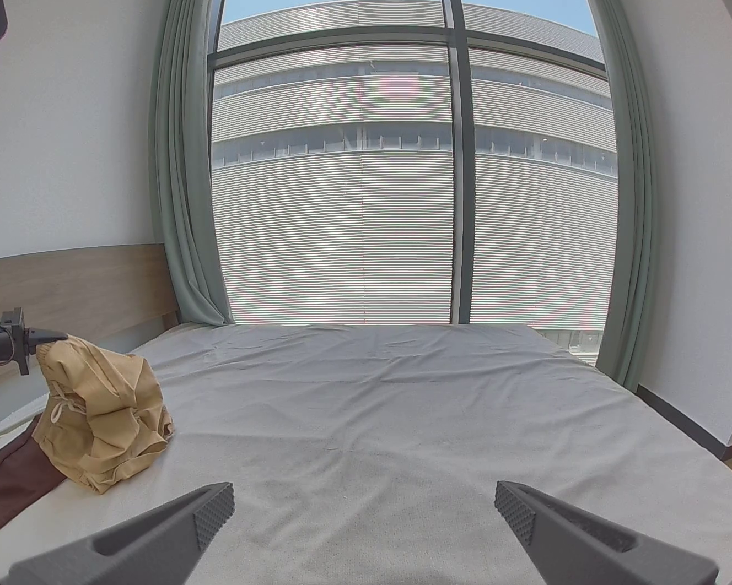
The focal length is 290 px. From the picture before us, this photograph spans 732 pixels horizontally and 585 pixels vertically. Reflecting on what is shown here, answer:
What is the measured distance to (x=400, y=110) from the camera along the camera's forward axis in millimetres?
1450

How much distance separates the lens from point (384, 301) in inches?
61.92

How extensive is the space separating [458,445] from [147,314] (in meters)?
1.524

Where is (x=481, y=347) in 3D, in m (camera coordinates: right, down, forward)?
(0.458, 0.206, 1.068)

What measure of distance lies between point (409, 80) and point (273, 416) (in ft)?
5.748

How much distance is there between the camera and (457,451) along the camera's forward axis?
1.536 feet

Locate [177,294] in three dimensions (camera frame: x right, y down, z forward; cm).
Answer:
(-103.4, -2.0, 140.2)

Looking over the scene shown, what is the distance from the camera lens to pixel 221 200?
148.6 centimetres

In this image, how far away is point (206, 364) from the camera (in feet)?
2.967

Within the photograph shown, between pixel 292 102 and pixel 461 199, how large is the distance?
3.445ft

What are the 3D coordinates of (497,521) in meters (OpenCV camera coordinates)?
(0.189, 0.312, 0.297)

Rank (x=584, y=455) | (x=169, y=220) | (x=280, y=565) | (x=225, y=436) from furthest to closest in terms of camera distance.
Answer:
(x=169, y=220) > (x=225, y=436) > (x=584, y=455) > (x=280, y=565)

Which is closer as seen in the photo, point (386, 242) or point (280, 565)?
point (280, 565)

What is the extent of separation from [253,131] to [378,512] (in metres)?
1.770

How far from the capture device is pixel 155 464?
40.9cm

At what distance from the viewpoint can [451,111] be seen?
1.440 m

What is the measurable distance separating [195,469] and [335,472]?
0.269m

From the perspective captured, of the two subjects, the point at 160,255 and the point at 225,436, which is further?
the point at 160,255

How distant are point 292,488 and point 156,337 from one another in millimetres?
1346

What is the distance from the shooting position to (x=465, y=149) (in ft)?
4.397

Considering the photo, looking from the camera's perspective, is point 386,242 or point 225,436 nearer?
point 225,436

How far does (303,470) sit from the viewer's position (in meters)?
0.430

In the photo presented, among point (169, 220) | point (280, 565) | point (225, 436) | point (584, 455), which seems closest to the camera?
point (280, 565)
